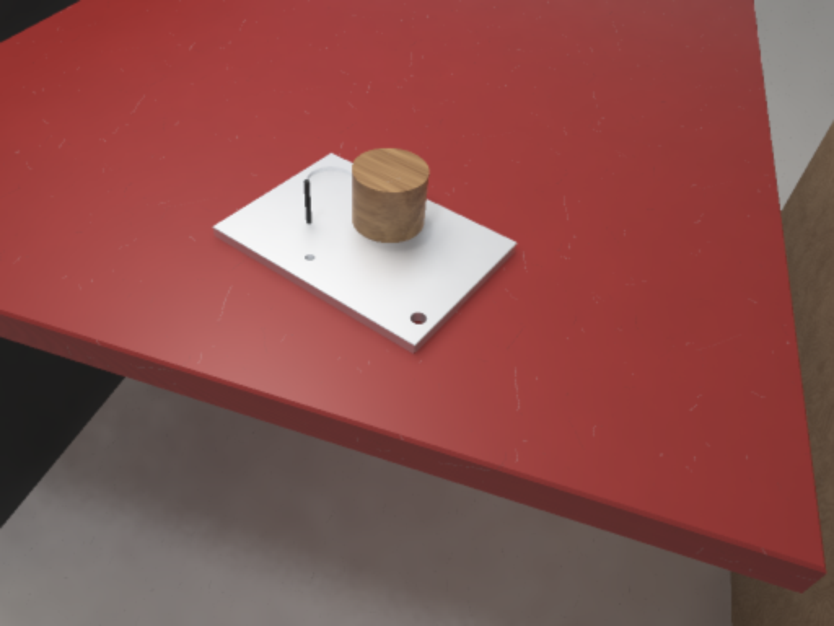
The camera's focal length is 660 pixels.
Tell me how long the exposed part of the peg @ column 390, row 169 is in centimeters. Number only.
4.4
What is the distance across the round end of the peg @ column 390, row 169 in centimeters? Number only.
5.4
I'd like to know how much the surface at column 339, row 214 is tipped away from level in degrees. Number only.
0
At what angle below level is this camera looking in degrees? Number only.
46
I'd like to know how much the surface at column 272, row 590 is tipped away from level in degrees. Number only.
0
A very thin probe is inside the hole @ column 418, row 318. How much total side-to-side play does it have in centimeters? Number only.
1.1
